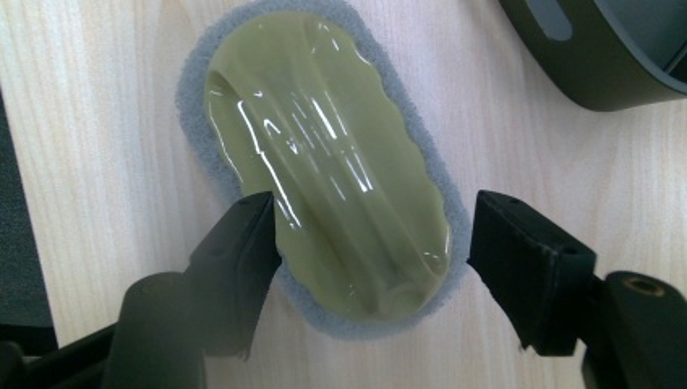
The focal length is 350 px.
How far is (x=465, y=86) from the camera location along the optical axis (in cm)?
15.2

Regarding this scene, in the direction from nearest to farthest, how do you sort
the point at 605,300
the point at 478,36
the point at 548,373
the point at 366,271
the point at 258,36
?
the point at 605,300
the point at 258,36
the point at 366,271
the point at 478,36
the point at 548,373

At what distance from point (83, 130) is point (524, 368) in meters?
0.228

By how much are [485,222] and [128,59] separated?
0.147 meters

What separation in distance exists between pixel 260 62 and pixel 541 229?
0.285 ft

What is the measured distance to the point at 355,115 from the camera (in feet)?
0.325

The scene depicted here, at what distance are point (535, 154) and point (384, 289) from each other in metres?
0.095

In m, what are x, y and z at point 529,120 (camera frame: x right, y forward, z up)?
(0.083, 0.156, 0.033)

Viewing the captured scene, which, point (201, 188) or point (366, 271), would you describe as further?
point (201, 188)

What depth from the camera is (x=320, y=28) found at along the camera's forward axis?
0.103 m

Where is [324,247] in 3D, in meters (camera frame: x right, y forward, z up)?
(-0.006, 0.126, -0.019)

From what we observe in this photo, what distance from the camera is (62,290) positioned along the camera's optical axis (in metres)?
0.152

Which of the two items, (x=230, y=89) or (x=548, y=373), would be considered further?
(x=548, y=373)

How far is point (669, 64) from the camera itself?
15.2cm

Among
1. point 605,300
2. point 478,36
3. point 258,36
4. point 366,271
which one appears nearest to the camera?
point 605,300

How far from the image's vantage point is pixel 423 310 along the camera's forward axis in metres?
0.165

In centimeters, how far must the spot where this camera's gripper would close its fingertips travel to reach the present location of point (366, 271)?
2.4

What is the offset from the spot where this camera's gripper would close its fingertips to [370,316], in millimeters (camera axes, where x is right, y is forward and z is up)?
(1, 18, -39)

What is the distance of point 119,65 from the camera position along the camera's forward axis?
0.142 metres

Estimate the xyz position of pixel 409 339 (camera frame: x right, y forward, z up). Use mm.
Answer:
(31, 166, -69)

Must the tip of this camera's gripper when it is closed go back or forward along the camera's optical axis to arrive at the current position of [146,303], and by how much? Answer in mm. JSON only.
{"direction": "back", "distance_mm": 49}

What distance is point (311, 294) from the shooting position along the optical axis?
0.136 meters

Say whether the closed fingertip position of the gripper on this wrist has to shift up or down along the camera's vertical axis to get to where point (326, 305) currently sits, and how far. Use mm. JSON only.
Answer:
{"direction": "down", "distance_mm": 36}

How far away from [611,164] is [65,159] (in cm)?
24.0

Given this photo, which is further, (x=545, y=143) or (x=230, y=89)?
(x=545, y=143)

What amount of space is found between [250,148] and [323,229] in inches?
1.33

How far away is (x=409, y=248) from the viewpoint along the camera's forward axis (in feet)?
0.406
